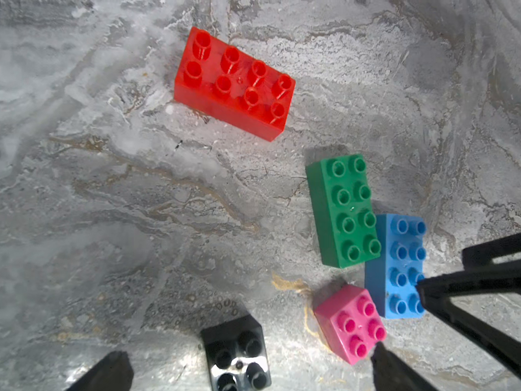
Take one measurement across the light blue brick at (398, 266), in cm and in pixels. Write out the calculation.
Real size ≈ 3.7 cm
Edges: (365, 265), (422, 267)
Size in pixels = √((422 - 365)² + (267 - 265)²) = 57 px
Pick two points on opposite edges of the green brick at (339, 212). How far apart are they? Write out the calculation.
Real size ≈ 3.6 cm
Edges: (314, 217), (371, 207)
Size in pixels = √((371 - 314)² + (217 - 207)²) = 58 px
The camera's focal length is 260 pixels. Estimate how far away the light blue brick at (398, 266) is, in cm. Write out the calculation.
Distance from the camera = focal length · real size / size in pixels = 260 · 3.7 / 57 = 16.9 cm
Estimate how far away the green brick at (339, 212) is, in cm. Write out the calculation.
Distance from the camera = focal length · real size / size in pixels = 260 · 3.6 / 58 = 16.1 cm
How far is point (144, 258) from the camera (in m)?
0.141
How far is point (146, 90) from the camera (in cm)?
14.6
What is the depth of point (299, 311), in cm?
16.8
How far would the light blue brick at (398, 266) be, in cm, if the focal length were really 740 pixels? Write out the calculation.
Distance from the camera = focal length · real size / size in pixels = 740 · 3.7 / 57 = 48.0 cm
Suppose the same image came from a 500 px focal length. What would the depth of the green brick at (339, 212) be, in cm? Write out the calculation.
Distance from the camera = focal length · real size / size in pixels = 500 · 3.6 / 58 = 31.0 cm
